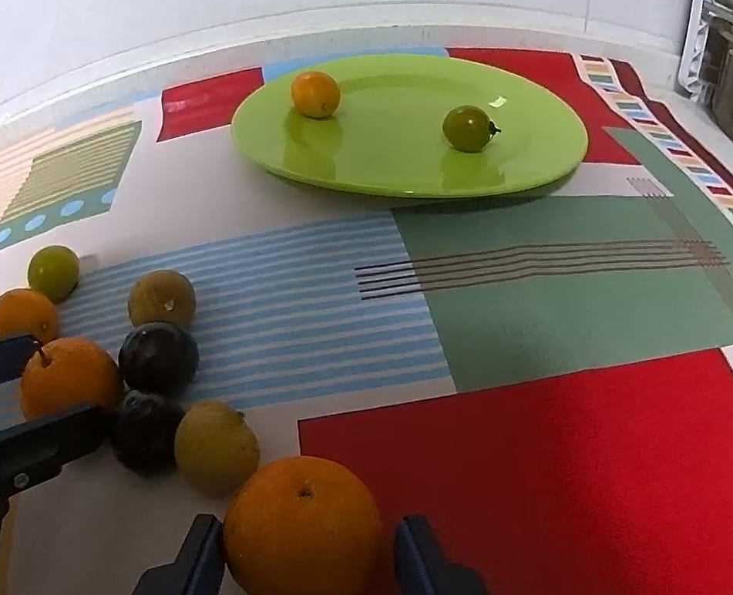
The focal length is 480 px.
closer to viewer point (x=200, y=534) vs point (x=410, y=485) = point (x=200, y=534)
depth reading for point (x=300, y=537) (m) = 0.092
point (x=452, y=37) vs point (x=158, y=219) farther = point (x=452, y=37)
